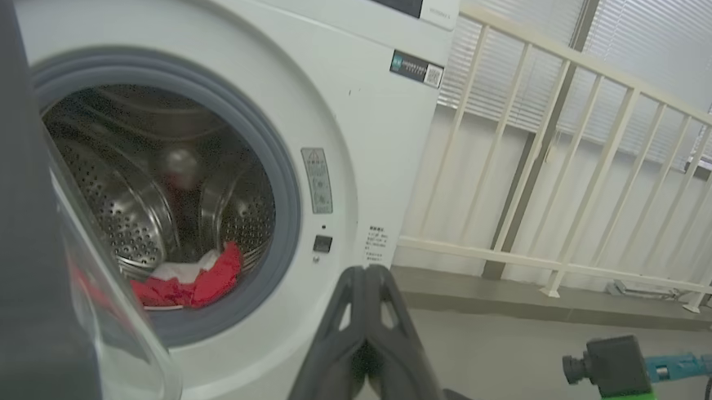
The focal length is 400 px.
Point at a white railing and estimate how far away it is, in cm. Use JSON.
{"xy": [671, 260], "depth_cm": 195.7}
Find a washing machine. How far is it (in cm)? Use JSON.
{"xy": [272, 26], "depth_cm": 39.4}
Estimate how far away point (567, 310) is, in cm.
162.9
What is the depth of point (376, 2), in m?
0.419
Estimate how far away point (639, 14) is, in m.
1.663
